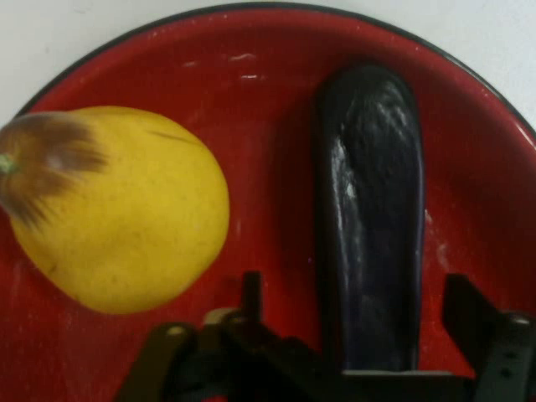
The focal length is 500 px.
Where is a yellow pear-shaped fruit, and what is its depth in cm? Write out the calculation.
Position in the image: (118, 210)
Endpoints: (8, 214), (229, 205)
Size in pixels = √((229 − 8)² + (214 − 205)²) = 221 px
True size ≈ 7.2 cm
Distance = focal length × true size / size in pixels = 500 × 7.2 / 221 = 16.3 cm
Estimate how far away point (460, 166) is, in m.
0.21
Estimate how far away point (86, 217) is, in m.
0.15
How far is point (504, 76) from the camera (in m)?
0.23
